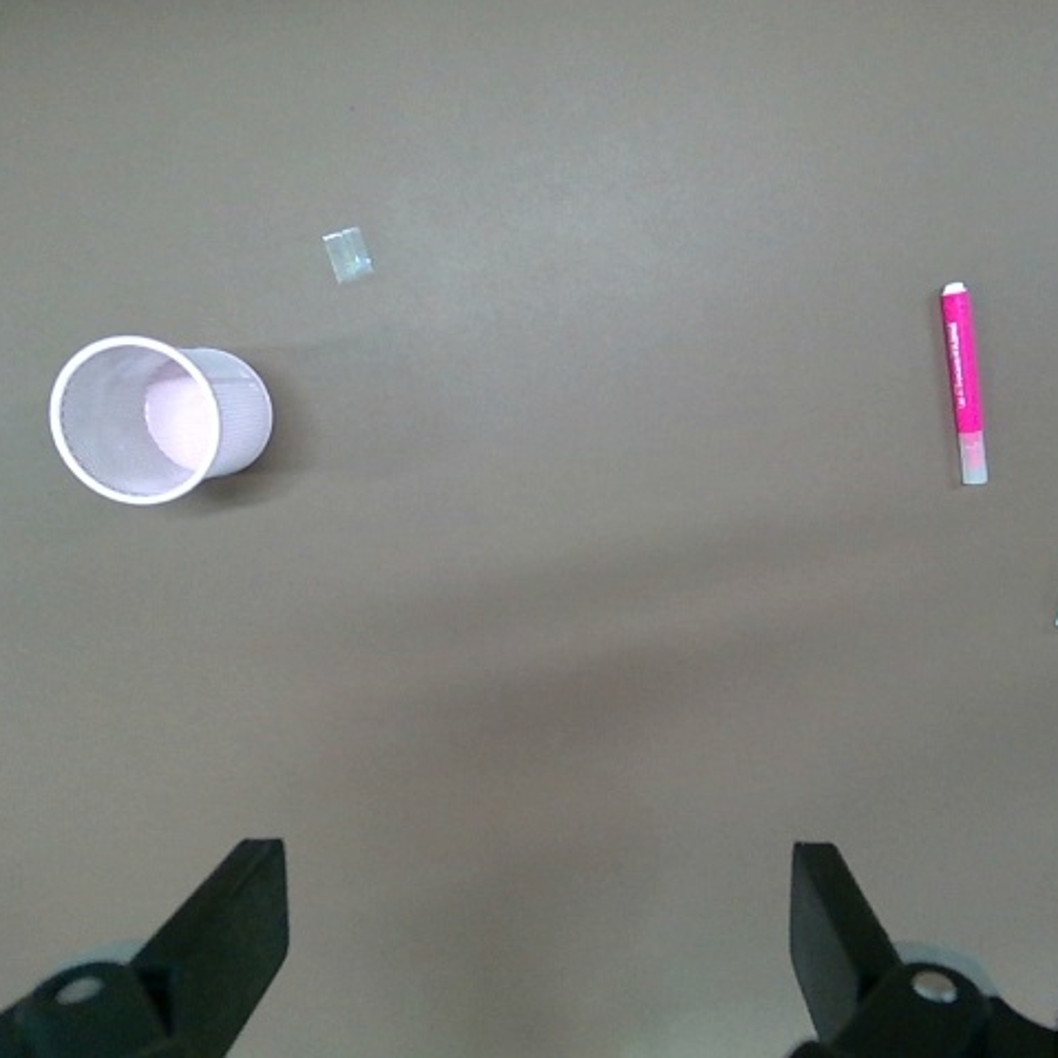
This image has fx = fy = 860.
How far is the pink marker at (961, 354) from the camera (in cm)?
55.2
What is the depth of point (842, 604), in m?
0.580
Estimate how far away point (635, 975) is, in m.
0.635
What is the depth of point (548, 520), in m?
0.563
